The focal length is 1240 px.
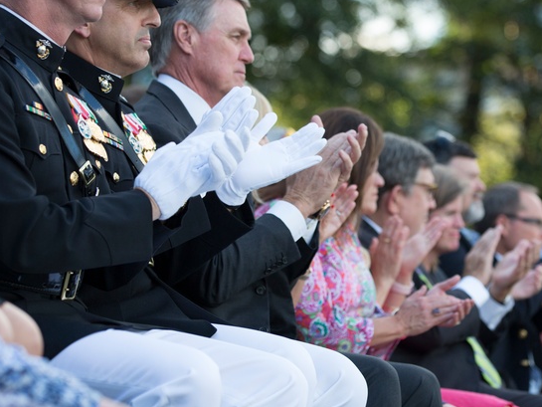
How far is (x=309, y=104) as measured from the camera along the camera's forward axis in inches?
613

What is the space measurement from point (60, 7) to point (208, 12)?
132cm

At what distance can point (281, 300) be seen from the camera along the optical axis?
460 cm

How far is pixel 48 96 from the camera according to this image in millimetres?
3465

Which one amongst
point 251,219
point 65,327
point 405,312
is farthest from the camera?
point 405,312

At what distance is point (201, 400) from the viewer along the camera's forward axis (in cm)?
310

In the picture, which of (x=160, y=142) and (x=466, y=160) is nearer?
(x=160, y=142)

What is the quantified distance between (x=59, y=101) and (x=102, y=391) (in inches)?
34.4

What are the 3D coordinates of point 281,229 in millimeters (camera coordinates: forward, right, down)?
(4220, 37, 88)

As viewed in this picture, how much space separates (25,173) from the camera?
319cm

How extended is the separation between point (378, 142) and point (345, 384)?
153 cm

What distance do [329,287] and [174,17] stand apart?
1.22m

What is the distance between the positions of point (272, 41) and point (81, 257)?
11711 millimetres

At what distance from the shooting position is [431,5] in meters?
19.4

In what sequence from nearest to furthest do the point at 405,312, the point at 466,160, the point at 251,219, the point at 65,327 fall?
the point at 65,327
the point at 251,219
the point at 405,312
the point at 466,160

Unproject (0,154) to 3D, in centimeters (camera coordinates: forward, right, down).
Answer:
(316, -68, -12)

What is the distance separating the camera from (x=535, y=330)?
21.0 ft

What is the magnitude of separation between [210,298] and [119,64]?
2.78 feet

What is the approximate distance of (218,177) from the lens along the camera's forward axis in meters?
3.38

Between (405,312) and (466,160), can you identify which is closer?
(405,312)

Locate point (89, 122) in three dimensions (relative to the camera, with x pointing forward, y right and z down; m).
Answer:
(3.67, -0.53, -0.24)

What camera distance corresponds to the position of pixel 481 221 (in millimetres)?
7387

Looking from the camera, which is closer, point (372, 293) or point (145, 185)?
point (145, 185)
